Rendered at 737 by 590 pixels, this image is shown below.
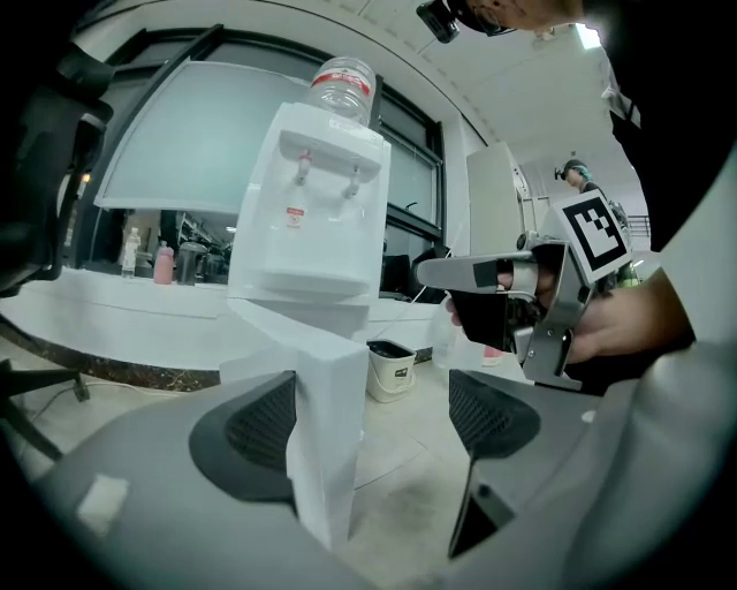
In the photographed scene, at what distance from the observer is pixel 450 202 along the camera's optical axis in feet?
4.801

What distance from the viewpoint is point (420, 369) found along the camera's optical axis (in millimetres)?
922

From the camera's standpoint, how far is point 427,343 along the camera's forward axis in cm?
105.5

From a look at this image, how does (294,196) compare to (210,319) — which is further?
(210,319)

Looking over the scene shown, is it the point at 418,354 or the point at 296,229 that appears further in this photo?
the point at 418,354

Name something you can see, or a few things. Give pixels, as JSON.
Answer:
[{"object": "bottle", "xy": [343, 84]}]

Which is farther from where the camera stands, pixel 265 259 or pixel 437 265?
pixel 265 259

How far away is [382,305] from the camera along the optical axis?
33.65 inches

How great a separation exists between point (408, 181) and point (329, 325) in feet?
4.932

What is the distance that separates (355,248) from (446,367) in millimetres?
746

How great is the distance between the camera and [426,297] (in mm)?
1155

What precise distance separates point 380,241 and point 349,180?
0.165 meters

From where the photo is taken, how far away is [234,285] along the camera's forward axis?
245mm

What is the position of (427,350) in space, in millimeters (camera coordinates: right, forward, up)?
(366, 1031, -379)

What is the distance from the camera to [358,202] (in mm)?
379

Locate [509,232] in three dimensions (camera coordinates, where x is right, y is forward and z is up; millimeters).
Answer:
(1063, 1072, 449)

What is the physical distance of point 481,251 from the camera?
4.082 ft

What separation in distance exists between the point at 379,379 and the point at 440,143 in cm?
232.6
